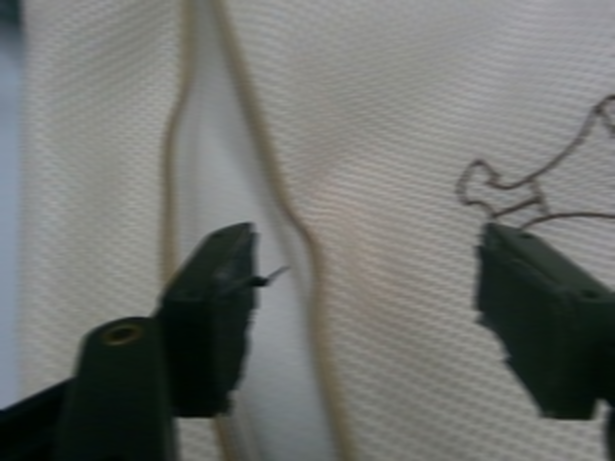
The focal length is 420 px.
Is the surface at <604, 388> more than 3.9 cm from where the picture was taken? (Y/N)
Y

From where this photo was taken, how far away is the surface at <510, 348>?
8.5 cm

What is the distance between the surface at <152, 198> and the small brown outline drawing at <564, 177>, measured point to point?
16.8 cm

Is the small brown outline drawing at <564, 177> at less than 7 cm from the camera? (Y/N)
N

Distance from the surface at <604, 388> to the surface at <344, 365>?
8.9 cm

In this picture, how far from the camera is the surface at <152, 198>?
17.7 cm

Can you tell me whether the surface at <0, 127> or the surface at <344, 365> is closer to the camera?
The surface at <344, 365>

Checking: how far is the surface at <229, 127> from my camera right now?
18.4 cm

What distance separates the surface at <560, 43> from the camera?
16.8 cm

